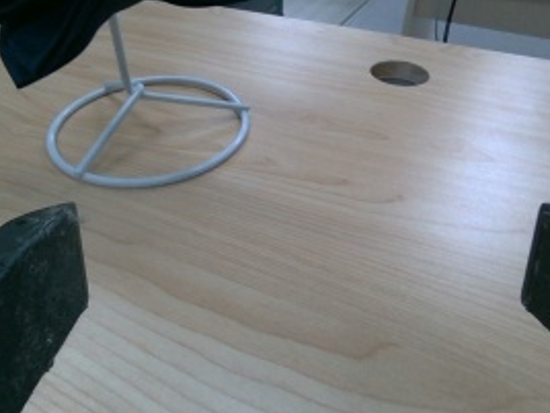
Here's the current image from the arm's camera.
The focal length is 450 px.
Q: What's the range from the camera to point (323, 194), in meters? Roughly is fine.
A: 0.26 meters.
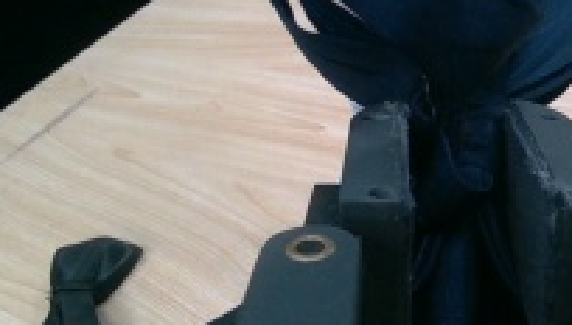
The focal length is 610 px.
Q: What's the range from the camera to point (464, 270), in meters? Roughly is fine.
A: 0.09 meters.
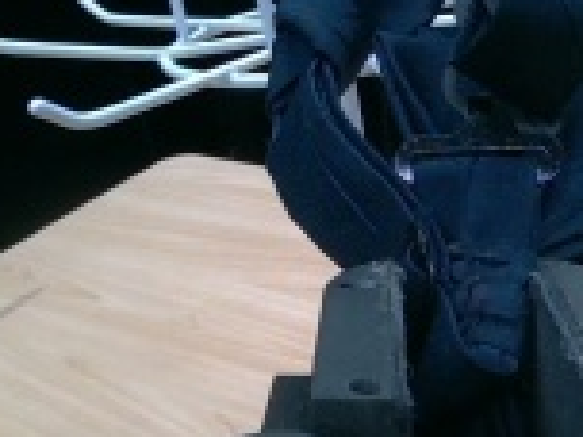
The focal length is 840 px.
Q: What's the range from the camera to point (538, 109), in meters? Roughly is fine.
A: 0.12 meters.
